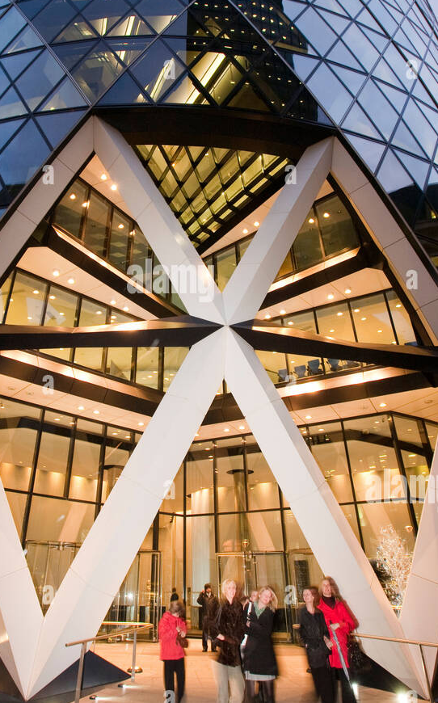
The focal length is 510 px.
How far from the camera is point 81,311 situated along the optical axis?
19263mm

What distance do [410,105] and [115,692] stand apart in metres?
16.7

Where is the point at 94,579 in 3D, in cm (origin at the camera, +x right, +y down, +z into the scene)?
(-223, 401, 911)

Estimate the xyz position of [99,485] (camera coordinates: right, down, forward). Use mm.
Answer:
(-4433, 4903, 18838)

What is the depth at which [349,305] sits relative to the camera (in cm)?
2046

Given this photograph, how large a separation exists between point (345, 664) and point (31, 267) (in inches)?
583

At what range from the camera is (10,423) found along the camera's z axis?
1691 centimetres

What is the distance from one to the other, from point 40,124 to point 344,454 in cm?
1512

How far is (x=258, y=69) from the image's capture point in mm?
13081

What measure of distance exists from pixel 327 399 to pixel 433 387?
323cm

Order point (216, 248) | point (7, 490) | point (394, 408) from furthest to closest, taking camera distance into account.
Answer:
point (216, 248) → point (394, 408) → point (7, 490)

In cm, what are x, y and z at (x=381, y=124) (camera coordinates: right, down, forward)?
(450, -639, 1439)

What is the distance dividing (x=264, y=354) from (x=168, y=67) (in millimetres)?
11780

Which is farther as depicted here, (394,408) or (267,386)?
(394,408)

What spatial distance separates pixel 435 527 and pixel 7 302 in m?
13.6

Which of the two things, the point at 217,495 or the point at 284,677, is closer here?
the point at 284,677

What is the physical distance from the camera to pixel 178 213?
22.0 metres

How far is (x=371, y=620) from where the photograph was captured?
391 inches

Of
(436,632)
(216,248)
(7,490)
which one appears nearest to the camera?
(436,632)

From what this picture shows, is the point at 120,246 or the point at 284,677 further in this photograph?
the point at 120,246

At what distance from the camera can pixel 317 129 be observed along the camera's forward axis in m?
13.3

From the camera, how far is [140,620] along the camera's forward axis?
1852cm

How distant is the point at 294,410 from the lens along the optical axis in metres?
18.8
